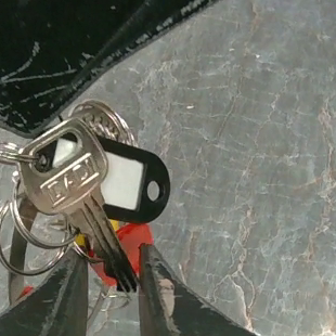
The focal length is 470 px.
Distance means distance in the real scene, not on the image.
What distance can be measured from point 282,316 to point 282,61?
0.730 ft

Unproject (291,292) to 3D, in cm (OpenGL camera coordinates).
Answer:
(8.5, -8.7, -32.8)

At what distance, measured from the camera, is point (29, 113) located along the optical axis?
107 mm

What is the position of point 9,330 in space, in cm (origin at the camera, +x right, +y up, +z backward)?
(-2.8, -2.9, -7.9)

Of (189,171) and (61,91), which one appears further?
(189,171)

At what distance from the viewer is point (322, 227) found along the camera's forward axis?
0.35 m

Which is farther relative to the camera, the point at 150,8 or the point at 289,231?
the point at 289,231

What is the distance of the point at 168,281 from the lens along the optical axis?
0.11 m

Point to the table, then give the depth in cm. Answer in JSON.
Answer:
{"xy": [323, 206], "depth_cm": 35.9}

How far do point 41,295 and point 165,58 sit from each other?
0.37m

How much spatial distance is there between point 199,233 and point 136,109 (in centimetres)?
12.8

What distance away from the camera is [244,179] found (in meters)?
0.37

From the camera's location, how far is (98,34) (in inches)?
3.80

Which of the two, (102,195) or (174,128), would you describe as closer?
(102,195)

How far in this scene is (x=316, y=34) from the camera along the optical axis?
0.44 meters

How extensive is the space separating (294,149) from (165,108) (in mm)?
112

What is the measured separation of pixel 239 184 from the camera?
1.220 feet

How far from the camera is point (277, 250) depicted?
0.34m
